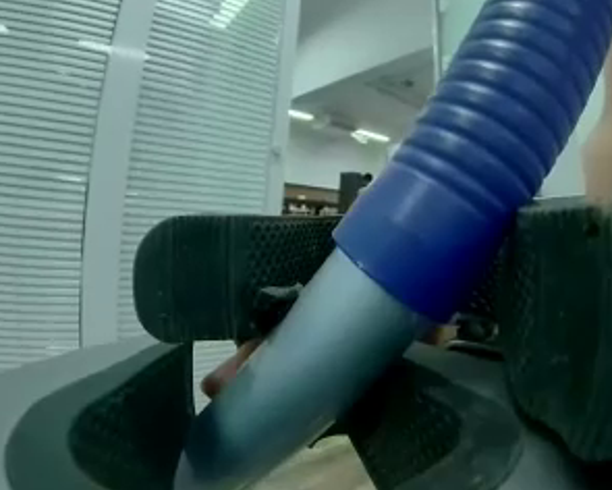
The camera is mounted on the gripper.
Query: distance from camera to the surface at column 42, row 246? No need to be exact.
Result: Maybe 59cm.
Query: the depth at the surface at column 206, row 148? No need to be exact.
Result: Its depth is about 79cm.
Query: nearer the camera? the surface at column 110, row 335 or the surface at column 17, row 237
Result: The closer one is the surface at column 17, row 237.
Query: Which one is closer to the lens, the surface at column 436, row 73 or the surface at column 1, row 320, in this image?
Result: The surface at column 1, row 320 is closest.
Query: How much is the distance from the surface at column 110, row 335 to the surface at column 17, row 237? No need to be exact.
Result: Around 34cm.
Query: How far away from the viewer does the surface at column 444, row 19 sit? No need to be exact.
Result: 133cm or so.
Query: In three-dimensional space, how far apart are the surface at column 42, row 246 and the surface at column 436, row 73? No need to be exact.
Result: That's roughly 180cm.
Query: dist the surface at column 206, row 148 to the surface at column 444, row 19? No need to be exact.
Result: About 147cm.
